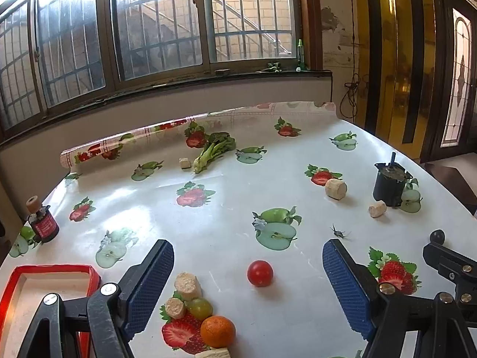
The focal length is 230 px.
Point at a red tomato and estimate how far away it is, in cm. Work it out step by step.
Position in the image: (259, 273)
Endpoints: (246, 274), (273, 274)
Apparent size = 273 − 246 = 27 px
Physical size ≈ 3.1 cm
Depth = focal length × physical size ÷ apparent size = 230 × 3.1 ÷ 27 = 26.4 cm
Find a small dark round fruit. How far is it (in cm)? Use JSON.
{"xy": [437, 235], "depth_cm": 25.1}
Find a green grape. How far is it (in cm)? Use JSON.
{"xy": [199, 307], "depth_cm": 21.5}
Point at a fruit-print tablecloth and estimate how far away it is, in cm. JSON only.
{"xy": [221, 219], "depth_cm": 36.7}
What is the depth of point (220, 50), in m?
1.314
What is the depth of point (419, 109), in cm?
112.6
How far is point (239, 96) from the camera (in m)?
1.289
